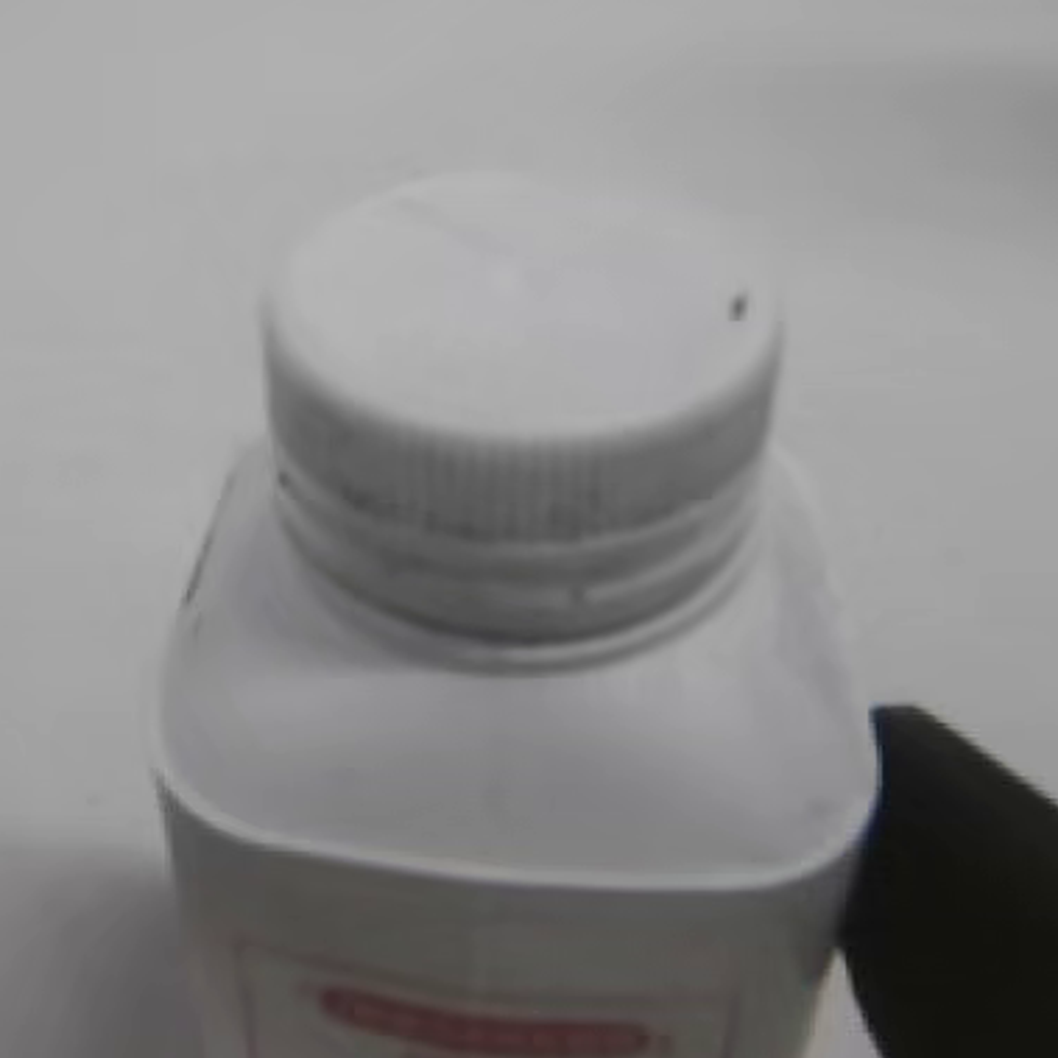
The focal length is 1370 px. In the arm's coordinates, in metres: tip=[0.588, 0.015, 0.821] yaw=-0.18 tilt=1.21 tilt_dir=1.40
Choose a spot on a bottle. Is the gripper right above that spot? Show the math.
Bottle: pixel (512, 766)
Where the gripper would land: (385, 815)
Error right in the picture ~ 0.010 m
Error up in the picture ~ -0.009 m, ignoring height (the point only appears above the landing spot because of the viewpoint)
Picture right, in the arm's axes = (cos(yaw), sin(yaw)) = (cos(-0.18), sin(-0.18)) = (0.984, -0.179)
Picture up, in the arm's axes = (-sin(yaw), cos(yaw)) = (0.179, 0.984)
Move = error right * picture right + error up * picture up = 0.010 * (0.984, -0.179) + (-0.009) * (0.179, 0.984) = (0.008, -0.011) m
Target = tip + move = (0.588, 0.015) + (0.008, -0.011) = (0.596, 0.004) m
Distance to move = sqrt(0.008**2 + (-0.011)**2) = 0.014 m
Lined up (within 0.02 m)? 0.014 < 0.02, so yes
